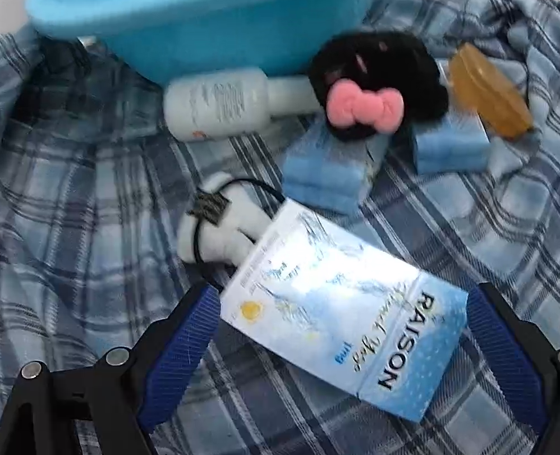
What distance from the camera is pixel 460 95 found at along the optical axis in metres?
0.161

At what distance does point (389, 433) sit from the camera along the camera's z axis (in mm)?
120

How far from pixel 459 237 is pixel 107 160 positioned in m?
0.211

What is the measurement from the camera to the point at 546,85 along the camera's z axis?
16.9 cm

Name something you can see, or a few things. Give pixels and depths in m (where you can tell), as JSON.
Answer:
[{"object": "pink bow", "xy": [348, 104], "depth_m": 0.136}, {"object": "amber soap case", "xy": [490, 98], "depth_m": 0.149}, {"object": "white bottle", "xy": [226, 104], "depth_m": 0.178}, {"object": "blue basin", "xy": [210, 3], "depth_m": 0.108}, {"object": "black cable", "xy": [226, 227]}, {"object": "light-blue RAISON box", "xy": [344, 306], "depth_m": 0.123}]

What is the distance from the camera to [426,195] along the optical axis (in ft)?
0.547

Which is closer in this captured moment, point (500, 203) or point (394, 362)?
point (394, 362)

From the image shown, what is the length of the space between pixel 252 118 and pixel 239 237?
7.2 centimetres

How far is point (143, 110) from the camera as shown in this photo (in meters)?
0.228

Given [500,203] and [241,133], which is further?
[241,133]

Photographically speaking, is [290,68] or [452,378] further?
[290,68]

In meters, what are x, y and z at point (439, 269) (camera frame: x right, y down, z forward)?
(0.074, 0.021, 0.148)

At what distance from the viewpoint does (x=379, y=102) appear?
136 millimetres

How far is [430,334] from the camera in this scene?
11.5cm

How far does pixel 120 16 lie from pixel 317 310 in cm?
14.0

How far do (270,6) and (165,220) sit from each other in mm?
125

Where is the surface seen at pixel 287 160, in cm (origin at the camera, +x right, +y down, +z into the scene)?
(0.3, -3.3, 16.9)

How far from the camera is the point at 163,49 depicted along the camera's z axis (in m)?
0.166
